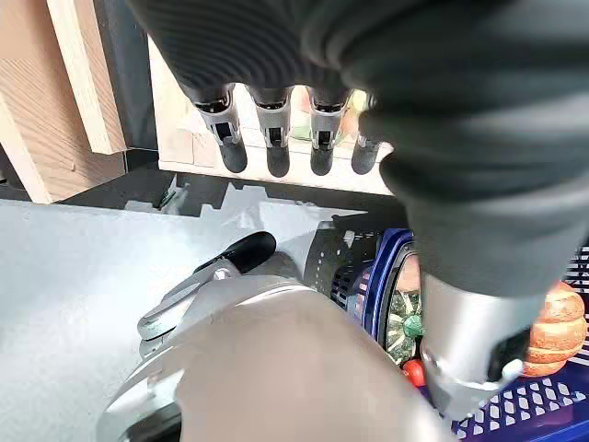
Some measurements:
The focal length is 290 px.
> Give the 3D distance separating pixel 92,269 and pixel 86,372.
about 0.220 m
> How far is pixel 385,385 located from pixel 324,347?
about 0.024 m
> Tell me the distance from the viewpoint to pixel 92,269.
about 0.578 m
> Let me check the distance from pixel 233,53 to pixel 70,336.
about 0.735 m
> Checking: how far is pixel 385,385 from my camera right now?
about 0.097 m
